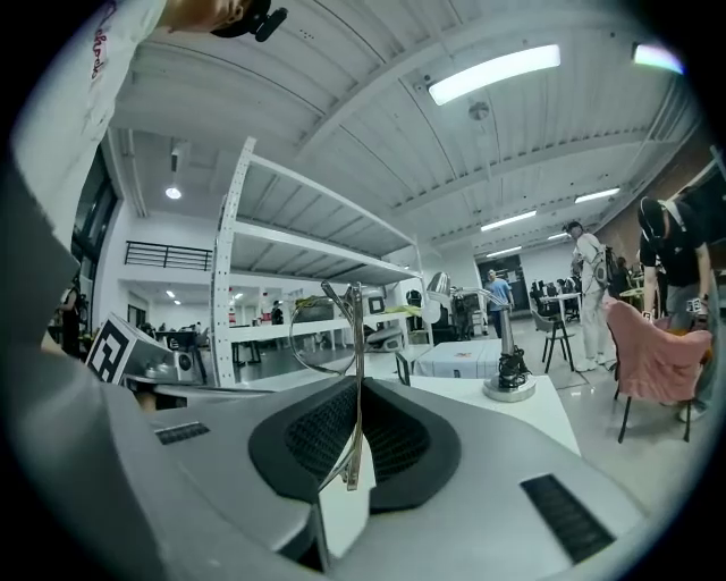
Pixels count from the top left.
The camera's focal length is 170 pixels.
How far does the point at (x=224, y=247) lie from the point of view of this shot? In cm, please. 52 centimetres
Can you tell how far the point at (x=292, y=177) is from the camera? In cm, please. 82 centimetres
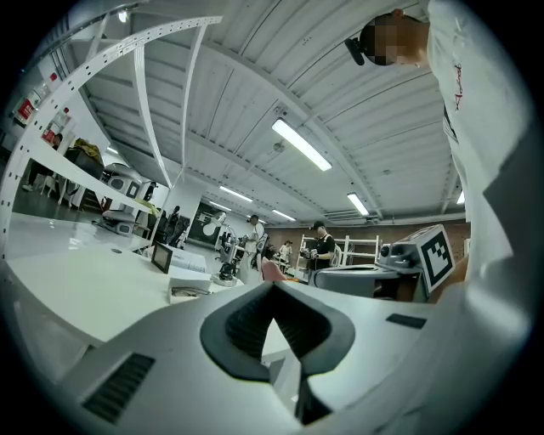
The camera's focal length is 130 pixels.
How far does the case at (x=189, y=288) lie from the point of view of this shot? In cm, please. 37 centimetres
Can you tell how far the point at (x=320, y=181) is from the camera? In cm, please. 302 centimetres
